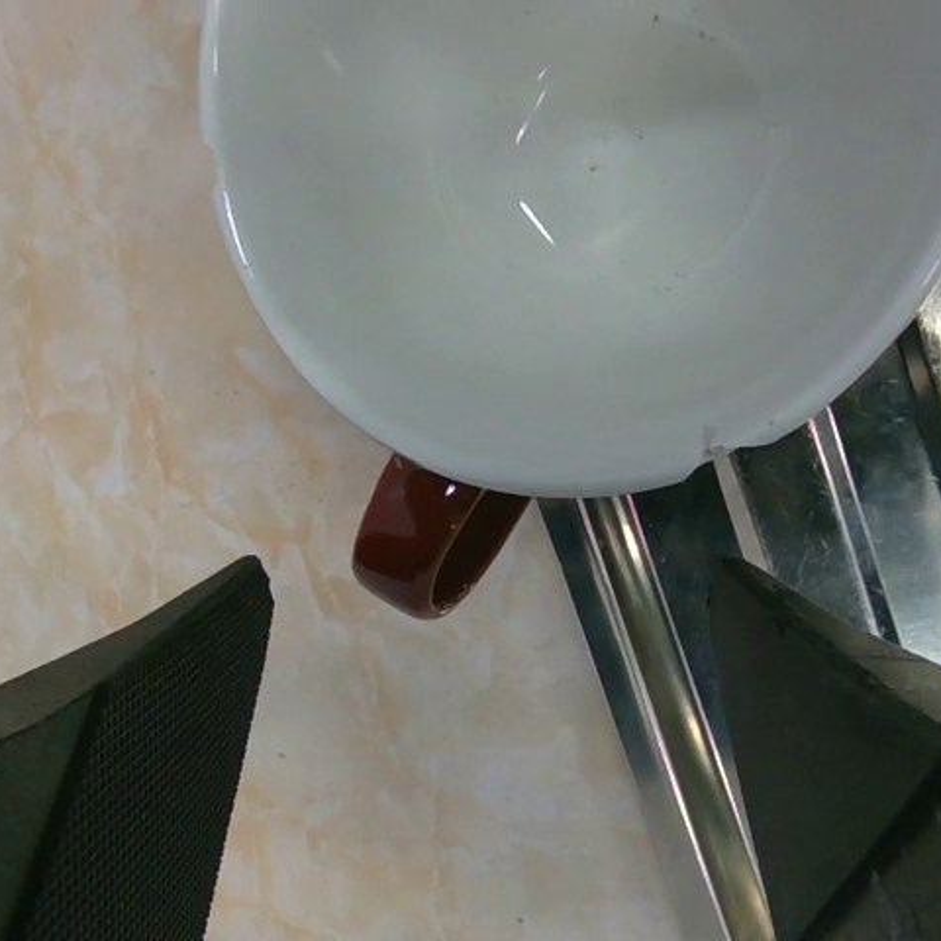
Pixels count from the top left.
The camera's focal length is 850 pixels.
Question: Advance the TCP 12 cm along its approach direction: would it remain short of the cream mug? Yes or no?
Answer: No

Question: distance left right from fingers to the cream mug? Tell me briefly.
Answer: To be in line with the cream mug, the fingertips should slide 2.1 cm right.

